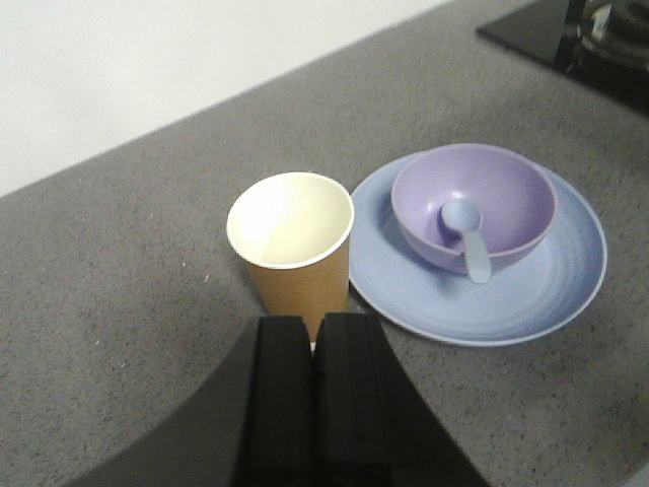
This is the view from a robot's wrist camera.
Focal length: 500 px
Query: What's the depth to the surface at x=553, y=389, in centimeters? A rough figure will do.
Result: 37 cm
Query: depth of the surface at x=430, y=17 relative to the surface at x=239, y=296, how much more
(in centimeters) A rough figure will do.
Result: 33 cm
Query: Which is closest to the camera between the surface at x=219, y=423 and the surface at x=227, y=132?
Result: the surface at x=219, y=423
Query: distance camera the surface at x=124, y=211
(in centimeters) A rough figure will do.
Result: 56 cm
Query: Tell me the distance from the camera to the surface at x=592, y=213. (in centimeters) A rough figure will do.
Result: 44 cm
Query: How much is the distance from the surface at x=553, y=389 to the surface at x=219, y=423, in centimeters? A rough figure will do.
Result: 36 cm
